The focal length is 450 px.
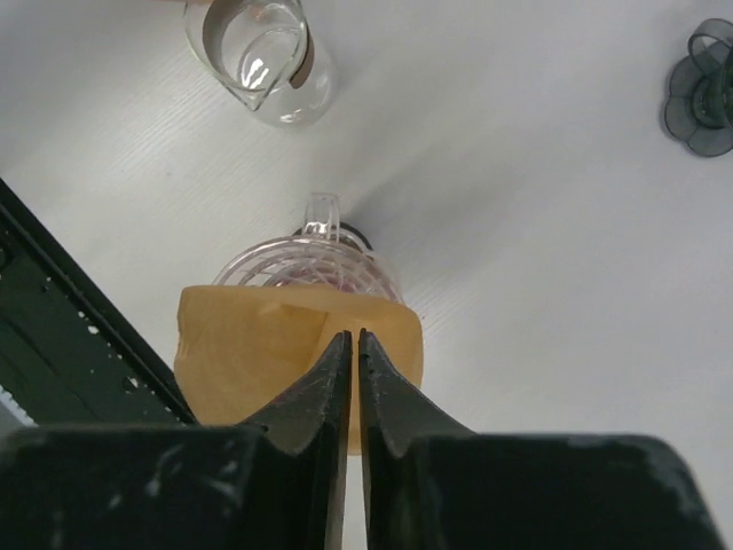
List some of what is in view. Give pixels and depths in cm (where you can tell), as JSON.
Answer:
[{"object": "filter", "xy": [251, 355], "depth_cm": 19.0}, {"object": "dripper", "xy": [304, 261]}]

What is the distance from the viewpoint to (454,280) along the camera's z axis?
42.8 centimetres

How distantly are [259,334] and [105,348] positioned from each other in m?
0.33

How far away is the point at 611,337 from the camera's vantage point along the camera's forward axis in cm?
43.7

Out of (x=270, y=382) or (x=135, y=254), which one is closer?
(x=270, y=382)

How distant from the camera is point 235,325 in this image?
0.625 ft

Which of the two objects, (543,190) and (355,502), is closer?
(355,502)

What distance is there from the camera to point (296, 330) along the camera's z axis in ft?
0.59

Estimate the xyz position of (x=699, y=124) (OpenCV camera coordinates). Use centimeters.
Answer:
(29.2, -13.5, 38.9)

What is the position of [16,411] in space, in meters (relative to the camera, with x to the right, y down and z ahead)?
(-0.353, 0.134, 0.448)

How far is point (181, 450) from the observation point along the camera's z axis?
3.2 centimetres

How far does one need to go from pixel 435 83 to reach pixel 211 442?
414 mm

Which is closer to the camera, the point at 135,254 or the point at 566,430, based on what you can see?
the point at 135,254

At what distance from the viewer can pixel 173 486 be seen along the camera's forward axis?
3.1 centimetres

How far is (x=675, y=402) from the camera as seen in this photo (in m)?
0.45

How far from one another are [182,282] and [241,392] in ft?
0.87

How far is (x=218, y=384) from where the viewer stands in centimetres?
20.1

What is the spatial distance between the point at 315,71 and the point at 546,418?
1.313 feet
